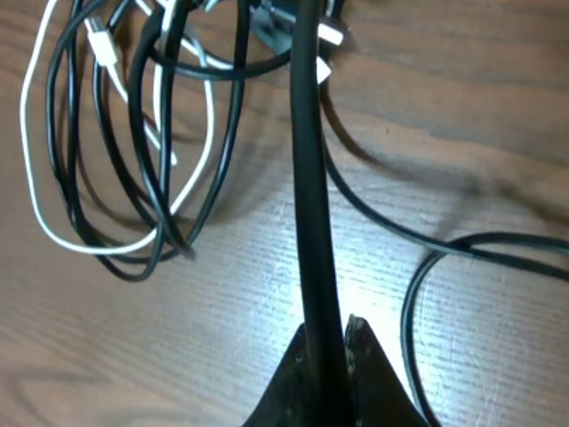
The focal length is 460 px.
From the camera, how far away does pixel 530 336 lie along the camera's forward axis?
20.5cm

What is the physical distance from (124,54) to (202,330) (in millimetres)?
164

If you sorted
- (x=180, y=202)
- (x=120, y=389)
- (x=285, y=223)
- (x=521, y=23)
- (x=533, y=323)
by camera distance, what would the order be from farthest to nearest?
(x=120, y=389), (x=180, y=202), (x=285, y=223), (x=533, y=323), (x=521, y=23)

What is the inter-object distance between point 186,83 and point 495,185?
0.530 feet

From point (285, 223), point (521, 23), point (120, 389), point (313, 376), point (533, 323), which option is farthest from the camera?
point (120, 389)

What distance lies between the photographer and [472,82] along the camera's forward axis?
18.7 cm

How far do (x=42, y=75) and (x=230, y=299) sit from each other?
173mm

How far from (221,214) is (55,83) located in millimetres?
127

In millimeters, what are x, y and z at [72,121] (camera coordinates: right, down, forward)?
(-123, -54, 275)

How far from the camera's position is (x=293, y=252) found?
0.243 m

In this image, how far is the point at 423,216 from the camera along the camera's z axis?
21.1 centimetres

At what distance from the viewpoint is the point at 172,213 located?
10.50 inches

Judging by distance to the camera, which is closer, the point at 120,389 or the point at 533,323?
the point at 533,323

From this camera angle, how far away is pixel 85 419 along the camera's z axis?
35.1cm

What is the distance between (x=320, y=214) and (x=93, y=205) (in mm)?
242

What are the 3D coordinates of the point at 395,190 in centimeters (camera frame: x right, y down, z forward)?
(5.3, -1.1, 21.3)

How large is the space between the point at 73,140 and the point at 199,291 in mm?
117

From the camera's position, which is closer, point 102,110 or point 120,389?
point 102,110

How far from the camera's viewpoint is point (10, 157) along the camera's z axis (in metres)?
0.308

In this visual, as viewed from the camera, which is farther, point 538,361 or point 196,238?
point 196,238

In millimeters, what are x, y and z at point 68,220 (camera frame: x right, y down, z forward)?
(-137, 4, 303)

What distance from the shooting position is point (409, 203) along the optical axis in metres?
0.212

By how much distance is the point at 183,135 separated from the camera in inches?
9.89
